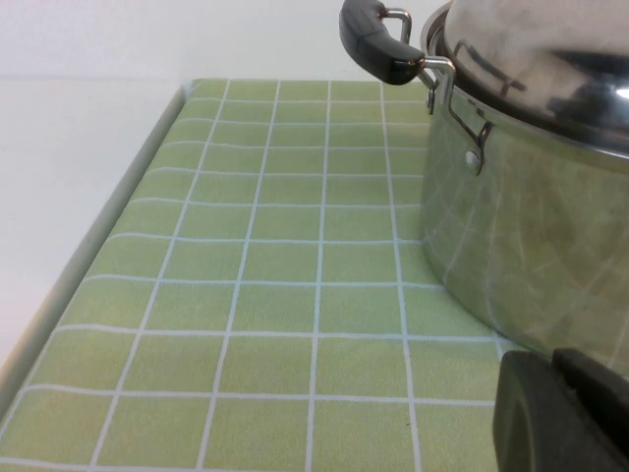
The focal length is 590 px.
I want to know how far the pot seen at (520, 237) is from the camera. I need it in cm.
28.9
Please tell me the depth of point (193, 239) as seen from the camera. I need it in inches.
16.4
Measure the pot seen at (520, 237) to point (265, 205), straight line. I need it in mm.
211
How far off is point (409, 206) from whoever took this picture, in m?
0.442
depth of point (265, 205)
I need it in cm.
44.8
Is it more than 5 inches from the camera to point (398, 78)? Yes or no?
yes
